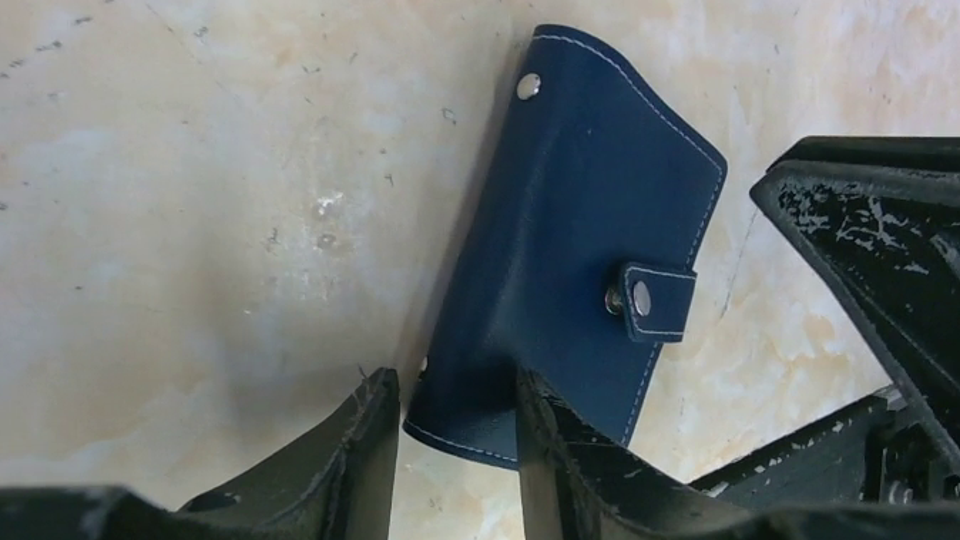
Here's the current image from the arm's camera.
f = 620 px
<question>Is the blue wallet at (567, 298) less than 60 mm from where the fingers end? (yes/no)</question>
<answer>Yes.</answer>
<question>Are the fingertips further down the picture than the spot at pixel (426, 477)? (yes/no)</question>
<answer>No.</answer>
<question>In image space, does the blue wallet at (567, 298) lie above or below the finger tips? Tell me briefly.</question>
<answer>The blue wallet at (567, 298) appears above the finger tips in the picture.</answer>
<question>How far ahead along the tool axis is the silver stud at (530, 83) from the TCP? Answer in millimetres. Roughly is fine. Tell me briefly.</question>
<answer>54 mm forward.</answer>
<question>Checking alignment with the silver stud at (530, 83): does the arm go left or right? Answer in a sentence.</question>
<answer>It's right for the silver stud at (530, 83).</answer>
